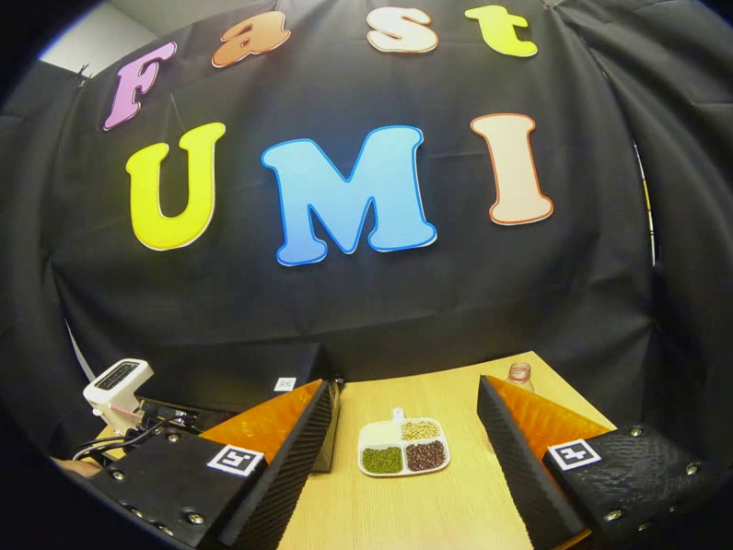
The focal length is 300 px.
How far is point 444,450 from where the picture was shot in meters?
0.409

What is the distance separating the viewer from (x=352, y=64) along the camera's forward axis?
53.7 cm

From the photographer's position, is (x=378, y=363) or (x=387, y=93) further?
(x=378, y=363)

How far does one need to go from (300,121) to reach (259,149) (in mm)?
117

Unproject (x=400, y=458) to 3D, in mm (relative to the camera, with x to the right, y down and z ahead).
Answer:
(46, 354, 410)

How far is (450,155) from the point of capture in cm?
58.0

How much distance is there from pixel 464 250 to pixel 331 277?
0.981ft

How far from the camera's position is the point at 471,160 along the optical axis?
22.89 inches

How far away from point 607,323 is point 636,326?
149 mm

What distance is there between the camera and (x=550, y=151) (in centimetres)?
56.6

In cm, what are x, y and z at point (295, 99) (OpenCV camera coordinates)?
(-17.8, -45.4, 55.6)

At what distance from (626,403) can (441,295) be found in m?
0.821

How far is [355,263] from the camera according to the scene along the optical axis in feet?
2.076

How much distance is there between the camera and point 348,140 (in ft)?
1.894

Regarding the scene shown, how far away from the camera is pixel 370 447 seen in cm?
44.9

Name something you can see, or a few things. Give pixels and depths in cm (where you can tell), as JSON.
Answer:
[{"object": "bottle", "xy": [517, 374], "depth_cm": 34.0}, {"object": "desk", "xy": [397, 523]}, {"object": "divided dish", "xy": [402, 450], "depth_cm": 42.9}]
